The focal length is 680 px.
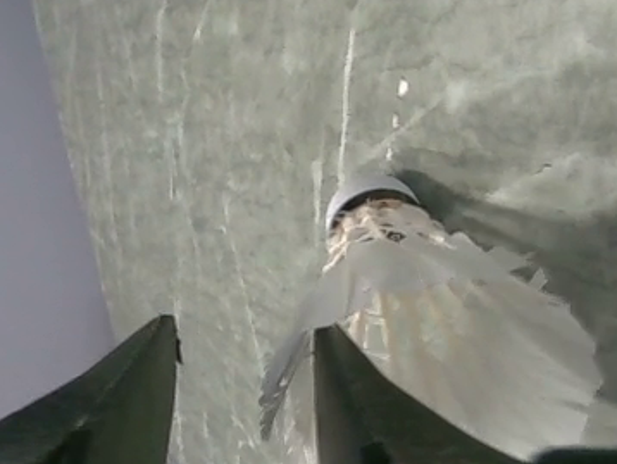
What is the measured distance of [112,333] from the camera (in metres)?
0.632

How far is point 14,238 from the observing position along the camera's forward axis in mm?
562

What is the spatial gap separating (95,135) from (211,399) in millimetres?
190

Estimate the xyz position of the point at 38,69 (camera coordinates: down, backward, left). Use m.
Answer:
(-0.132, -0.540, 0.219)

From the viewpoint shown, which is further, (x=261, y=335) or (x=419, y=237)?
(x=261, y=335)

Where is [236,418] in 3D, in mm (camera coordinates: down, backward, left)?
(105, -376, 40)

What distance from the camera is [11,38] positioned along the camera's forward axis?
1.717 ft

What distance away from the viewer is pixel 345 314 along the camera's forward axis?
156 mm

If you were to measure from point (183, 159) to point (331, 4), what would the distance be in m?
0.151

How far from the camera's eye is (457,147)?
0.172 metres

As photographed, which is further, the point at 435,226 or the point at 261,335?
the point at 261,335

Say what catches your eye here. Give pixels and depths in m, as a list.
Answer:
- shuttlecock (445,330): 0.159 m

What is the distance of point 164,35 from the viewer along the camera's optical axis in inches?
11.92

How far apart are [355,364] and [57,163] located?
510 mm

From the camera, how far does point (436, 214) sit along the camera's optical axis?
7.32 inches

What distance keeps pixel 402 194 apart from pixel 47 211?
0.462 metres

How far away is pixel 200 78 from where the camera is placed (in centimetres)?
28.6

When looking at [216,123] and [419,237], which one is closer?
[419,237]
